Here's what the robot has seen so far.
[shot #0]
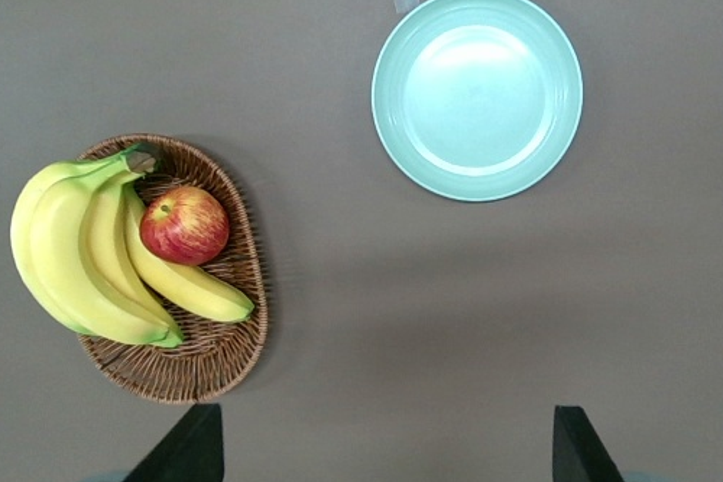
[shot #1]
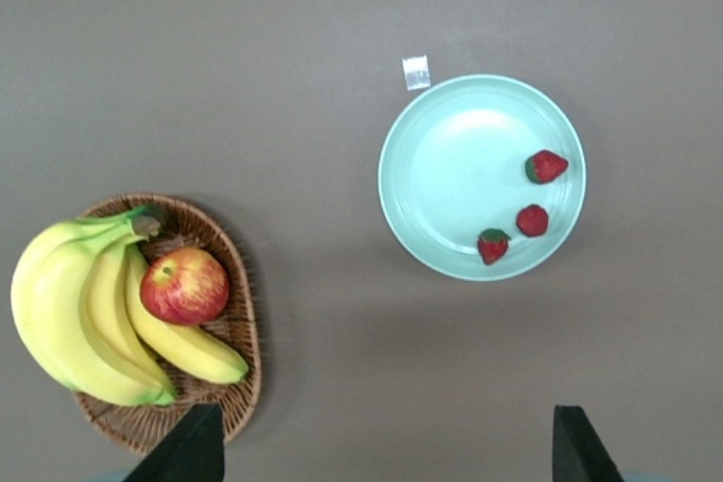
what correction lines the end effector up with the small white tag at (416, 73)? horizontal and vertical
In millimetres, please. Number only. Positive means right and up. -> 0, 158
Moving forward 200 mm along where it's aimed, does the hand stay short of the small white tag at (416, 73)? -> Yes
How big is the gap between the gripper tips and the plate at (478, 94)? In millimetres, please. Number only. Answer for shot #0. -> 423
